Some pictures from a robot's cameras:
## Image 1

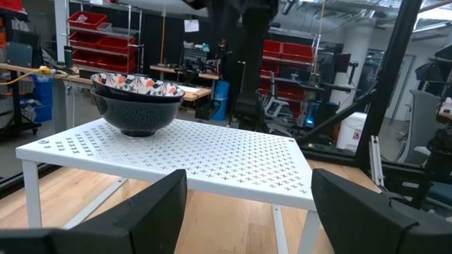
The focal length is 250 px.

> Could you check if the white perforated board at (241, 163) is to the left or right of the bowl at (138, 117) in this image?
right
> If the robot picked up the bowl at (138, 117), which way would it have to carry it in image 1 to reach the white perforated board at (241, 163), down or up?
down
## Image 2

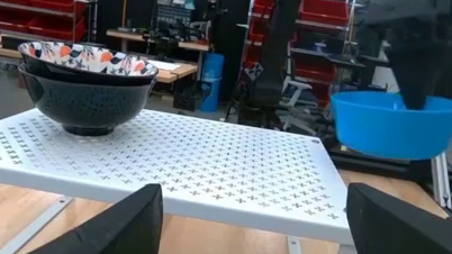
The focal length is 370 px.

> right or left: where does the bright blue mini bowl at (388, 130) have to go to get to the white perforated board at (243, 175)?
left
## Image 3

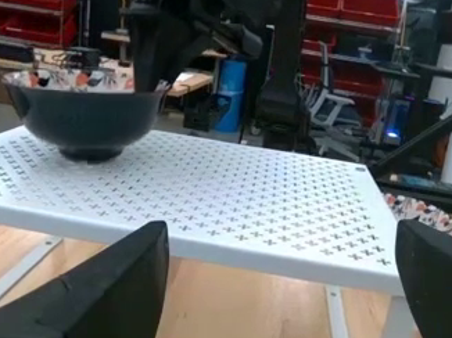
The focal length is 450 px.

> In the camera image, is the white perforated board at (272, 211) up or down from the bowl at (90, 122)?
down
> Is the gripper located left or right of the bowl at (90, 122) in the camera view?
right
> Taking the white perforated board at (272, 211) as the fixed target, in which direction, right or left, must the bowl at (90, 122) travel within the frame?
right
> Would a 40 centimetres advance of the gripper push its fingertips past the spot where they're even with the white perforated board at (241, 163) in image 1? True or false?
true
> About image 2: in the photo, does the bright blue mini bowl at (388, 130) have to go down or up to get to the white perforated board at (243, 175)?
down
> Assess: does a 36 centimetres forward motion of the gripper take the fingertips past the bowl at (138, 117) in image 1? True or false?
true
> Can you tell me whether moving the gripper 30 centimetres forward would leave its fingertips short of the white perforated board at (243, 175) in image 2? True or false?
false
